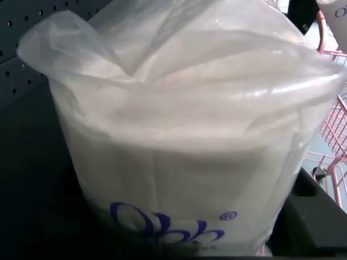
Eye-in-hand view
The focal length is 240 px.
<question>Can you tell how far the point at 17,116 is from the camera (cm)? Format: JSON</question>
<answer>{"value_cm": 27.5}</answer>
<question>From this vantage point, how far off is the point at 15,141 (cm)? Format: JSON</question>
<answer>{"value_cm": 24.9}</answer>
<question>When you look at this picture and think about how far things are from the camera, which would you say is nearer, the point at 34,94 or the point at 0,170? Format: JSON</question>
<answer>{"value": "point at 0,170"}</answer>
<question>which one is more distant the point at 38,94 or the point at 4,136
Format: JSON</question>
<answer>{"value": "point at 38,94"}</answer>
<question>So how far away from us is the point at 9,217 in this picture (cm)? Format: JSON</question>
<answer>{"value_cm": 18.8}</answer>
<question>Measure how far the point at 9,217 and the point at 4,136 are from each other. Report lengths in cm. Format: JSON</question>
<answer>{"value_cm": 10.5}</answer>
